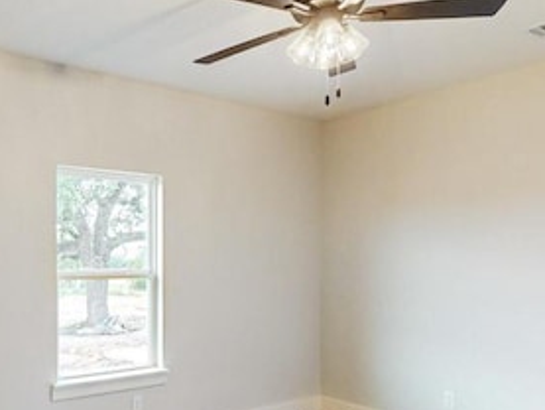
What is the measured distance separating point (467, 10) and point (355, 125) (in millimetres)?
2888

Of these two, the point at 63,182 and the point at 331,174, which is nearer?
the point at 63,182

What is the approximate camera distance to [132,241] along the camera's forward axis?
4195 millimetres

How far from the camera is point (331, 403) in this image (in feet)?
16.5

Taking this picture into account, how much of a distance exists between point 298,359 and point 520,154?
2431mm

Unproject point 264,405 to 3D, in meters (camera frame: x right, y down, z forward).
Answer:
(-0.07, 1.68, 4.72)

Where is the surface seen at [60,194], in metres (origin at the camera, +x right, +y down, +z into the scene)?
(-1.42, -0.06, 3.81)

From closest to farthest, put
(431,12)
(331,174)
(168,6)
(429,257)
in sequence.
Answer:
(431,12) < (168,6) < (429,257) < (331,174)

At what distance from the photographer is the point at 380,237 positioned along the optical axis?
4.77 m

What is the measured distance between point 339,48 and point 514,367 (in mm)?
2626

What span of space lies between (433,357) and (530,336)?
0.74 m

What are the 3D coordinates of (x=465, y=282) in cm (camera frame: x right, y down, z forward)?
(137, 57, 419)

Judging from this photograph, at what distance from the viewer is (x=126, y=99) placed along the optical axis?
13.5 feet

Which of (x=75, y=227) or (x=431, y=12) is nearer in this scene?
(x=431, y=12)

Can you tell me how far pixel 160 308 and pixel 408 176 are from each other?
2160 mm

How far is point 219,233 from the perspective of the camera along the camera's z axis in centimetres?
456

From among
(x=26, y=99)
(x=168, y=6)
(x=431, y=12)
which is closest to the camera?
(x=431, y=12)

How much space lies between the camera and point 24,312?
3.51 metres

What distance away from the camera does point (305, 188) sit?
5.19 metres

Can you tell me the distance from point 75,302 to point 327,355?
234 centimetres

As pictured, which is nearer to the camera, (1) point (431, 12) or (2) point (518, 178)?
(1) point (431, 12)

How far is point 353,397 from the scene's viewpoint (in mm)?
4859

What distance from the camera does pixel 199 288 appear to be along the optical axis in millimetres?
4400
